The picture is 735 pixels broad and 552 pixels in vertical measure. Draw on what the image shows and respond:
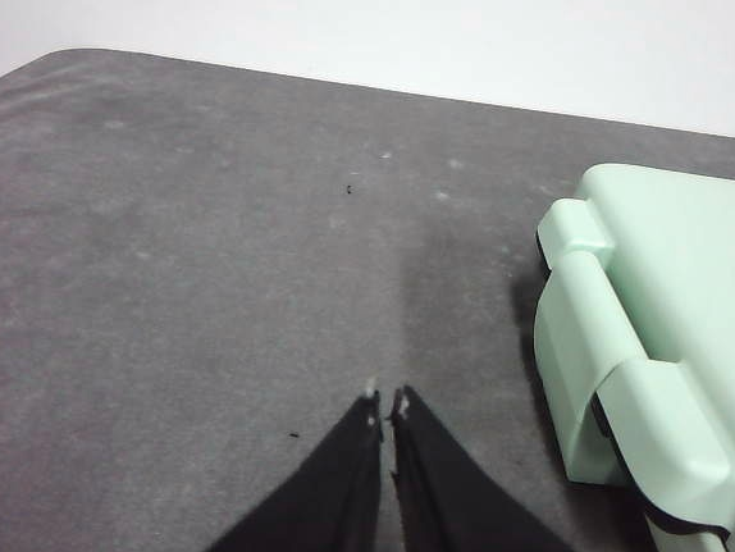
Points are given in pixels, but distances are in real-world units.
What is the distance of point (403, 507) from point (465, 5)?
619mm

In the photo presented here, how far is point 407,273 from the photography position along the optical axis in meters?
0.370

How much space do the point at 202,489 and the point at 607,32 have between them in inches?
24.64

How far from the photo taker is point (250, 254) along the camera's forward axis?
1.203ft

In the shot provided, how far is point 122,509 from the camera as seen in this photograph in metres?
0.221

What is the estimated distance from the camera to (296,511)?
7.8cm

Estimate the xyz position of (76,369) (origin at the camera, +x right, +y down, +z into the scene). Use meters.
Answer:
(-0.134, 0.043, 0.274)

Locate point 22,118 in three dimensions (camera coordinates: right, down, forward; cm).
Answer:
(-28.3, -13.0, 48.9)

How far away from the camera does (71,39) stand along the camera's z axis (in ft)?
2.162

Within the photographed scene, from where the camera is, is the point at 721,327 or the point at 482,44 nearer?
the point at 721,327

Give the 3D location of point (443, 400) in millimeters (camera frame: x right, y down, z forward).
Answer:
(37, 61, 283)

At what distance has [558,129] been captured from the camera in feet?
2.105

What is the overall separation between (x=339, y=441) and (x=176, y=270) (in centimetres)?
27.1

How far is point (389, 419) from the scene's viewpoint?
27.0cm

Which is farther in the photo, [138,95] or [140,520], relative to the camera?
[138,95]

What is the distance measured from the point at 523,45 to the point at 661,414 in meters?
0.554

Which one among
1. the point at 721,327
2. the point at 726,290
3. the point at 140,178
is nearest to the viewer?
the point at 721,327

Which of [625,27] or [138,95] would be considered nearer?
[138,95]

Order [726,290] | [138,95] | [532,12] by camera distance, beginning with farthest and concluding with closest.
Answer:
[532,12], [138,95], [726,290]

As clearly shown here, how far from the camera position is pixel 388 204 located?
0.445m

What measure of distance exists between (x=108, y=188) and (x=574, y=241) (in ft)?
1.031

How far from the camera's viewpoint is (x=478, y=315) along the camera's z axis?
343 mm
